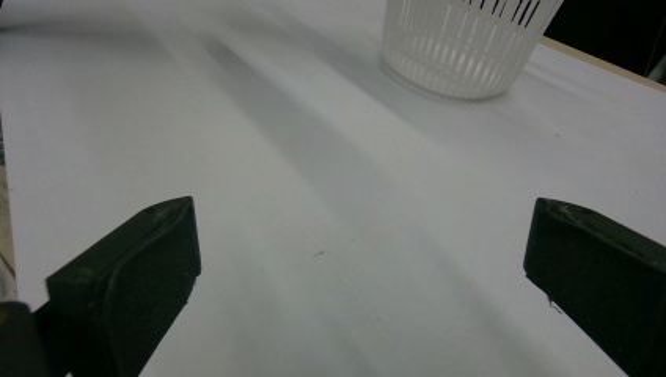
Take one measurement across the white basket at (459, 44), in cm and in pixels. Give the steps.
Physical size: about 12.1 cm
Edge pixels: (382, 49), (533, 49)
Apparent size = 533 - 382 = 151 px
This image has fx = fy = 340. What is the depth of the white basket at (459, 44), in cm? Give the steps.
Distance = focal length * physical size / apparent size = 340 * 12.1 / 151 = 27.2 cm
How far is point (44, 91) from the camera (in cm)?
24.3
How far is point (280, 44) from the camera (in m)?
0.332
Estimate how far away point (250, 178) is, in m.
0.200
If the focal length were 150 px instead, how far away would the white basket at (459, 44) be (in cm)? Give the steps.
Distance = focal length * physical size / apparent size = 150 * 12.1 / 151 = 12.0 cm
